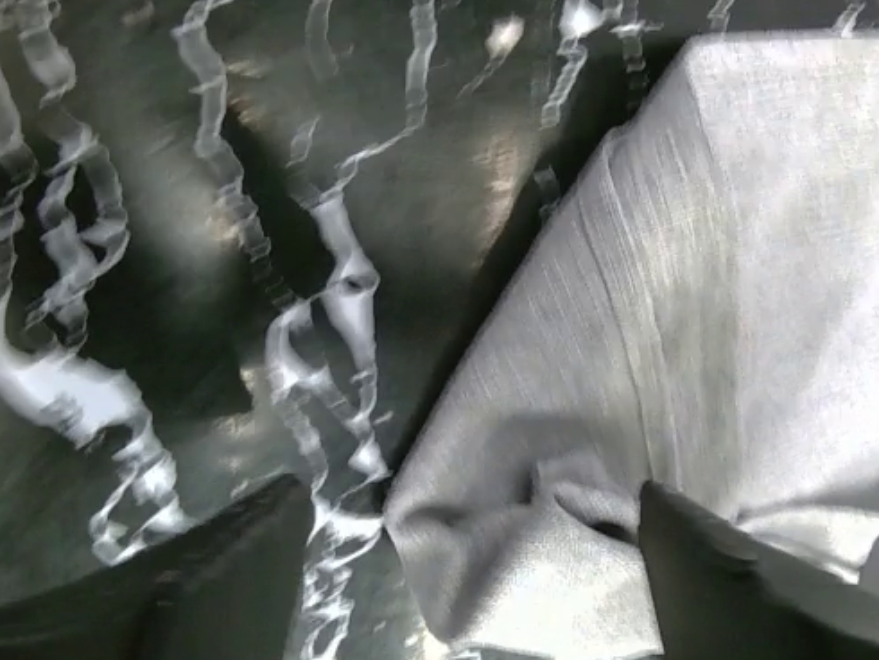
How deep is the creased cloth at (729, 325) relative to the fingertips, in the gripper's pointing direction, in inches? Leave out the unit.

3.6

